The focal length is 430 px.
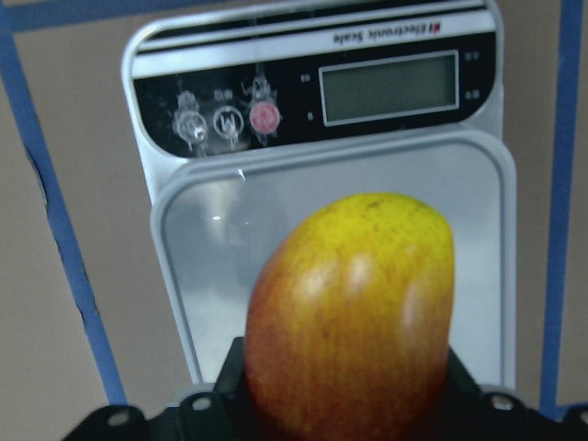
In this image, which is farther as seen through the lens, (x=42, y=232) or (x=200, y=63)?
(x=42, y=232)

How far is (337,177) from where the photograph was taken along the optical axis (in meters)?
0.200

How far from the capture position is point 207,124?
18.8 centimetres

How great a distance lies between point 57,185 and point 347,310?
0.170 meters

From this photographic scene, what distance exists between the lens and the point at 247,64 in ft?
0.593

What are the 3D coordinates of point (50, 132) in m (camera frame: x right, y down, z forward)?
(-0.118, -0.041, 0.202)

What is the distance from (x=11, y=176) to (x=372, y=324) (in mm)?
191

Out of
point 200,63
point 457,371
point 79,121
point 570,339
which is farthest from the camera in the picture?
point 570,339

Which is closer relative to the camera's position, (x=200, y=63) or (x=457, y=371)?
(x=457, y=371)

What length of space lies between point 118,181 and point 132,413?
0.452 feet

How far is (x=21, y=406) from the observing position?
25.3cm

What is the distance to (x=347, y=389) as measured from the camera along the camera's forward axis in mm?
112

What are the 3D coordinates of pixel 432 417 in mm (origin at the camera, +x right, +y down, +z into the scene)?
(36, 55, 118)

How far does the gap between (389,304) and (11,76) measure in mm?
192

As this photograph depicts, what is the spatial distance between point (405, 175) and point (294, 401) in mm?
122

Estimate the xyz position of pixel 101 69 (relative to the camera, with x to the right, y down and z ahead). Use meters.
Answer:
(-0.091, -0.068, 0.194)

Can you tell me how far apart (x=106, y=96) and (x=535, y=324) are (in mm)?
266

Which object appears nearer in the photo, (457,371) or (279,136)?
(457,371)

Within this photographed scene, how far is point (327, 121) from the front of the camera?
190mm

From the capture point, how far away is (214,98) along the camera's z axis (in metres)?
0.184

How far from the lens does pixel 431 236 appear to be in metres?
0.122

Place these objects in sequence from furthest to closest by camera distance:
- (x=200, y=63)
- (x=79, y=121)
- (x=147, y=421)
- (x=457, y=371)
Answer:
(x=79, y=121) → (x=200, y=63) → (x=457, y=371) → (x=147, y=421)

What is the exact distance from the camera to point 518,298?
249mm
